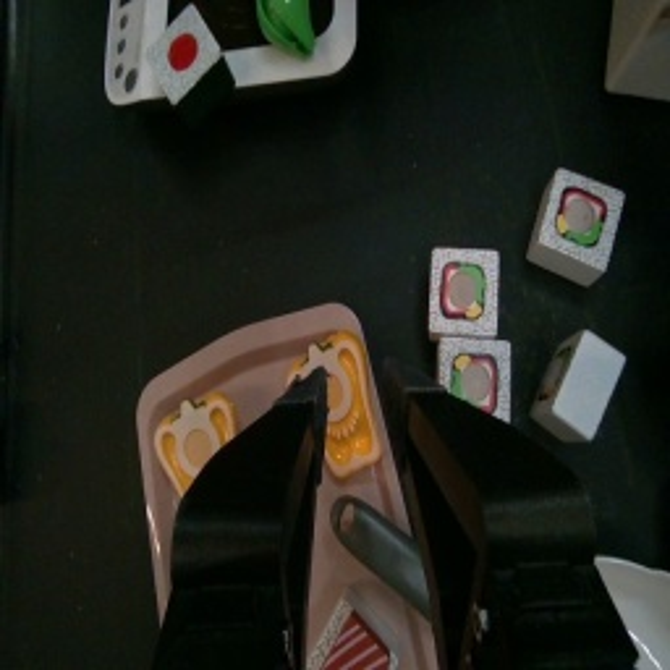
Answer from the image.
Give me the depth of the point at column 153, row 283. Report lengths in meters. 0.288 m
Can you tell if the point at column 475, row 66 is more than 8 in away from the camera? yes
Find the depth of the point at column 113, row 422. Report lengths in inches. 10.8 in
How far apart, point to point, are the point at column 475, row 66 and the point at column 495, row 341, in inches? 5.9 in
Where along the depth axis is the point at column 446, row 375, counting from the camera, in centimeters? 22.7 cm
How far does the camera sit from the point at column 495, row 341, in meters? 0.225 m
